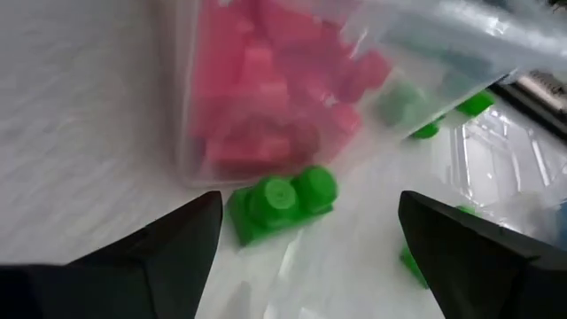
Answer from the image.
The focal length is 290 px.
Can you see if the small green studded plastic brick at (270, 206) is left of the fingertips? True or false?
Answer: True
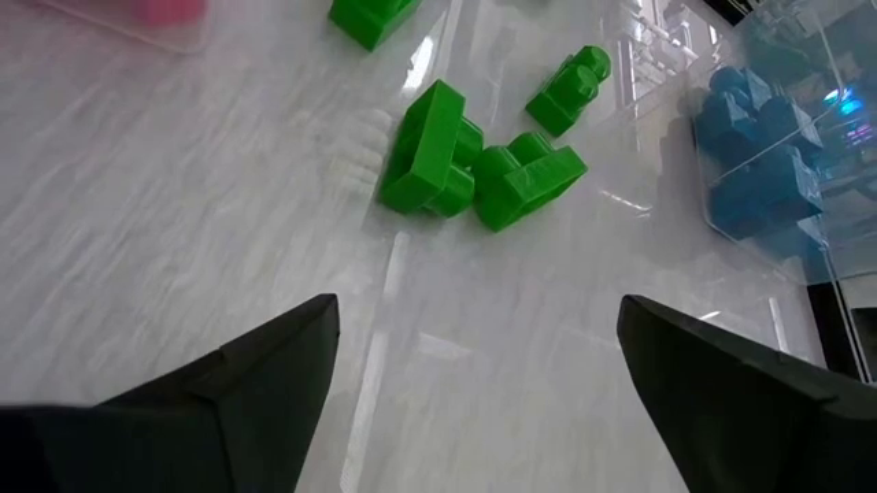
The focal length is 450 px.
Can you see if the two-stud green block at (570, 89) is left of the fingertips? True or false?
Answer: False
